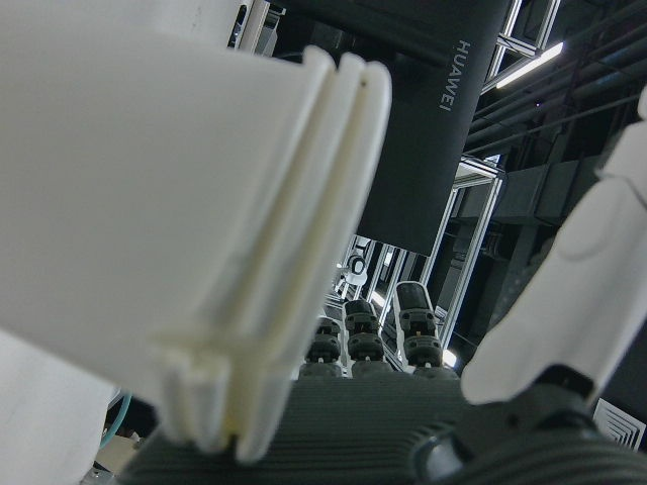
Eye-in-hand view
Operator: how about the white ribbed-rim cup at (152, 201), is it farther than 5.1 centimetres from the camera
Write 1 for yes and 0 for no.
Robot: 1
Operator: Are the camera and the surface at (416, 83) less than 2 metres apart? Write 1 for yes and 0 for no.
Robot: 1
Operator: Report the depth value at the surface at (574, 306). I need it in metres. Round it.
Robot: Close to 0.09 metres.
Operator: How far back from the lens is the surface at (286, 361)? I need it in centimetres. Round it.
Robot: The camera is 10 centimetres from the surface at (286, 361).
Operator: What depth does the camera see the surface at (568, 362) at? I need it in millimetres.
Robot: Roughly 87 millimetres.
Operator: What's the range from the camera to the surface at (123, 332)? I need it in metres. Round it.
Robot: 0.11 metres.
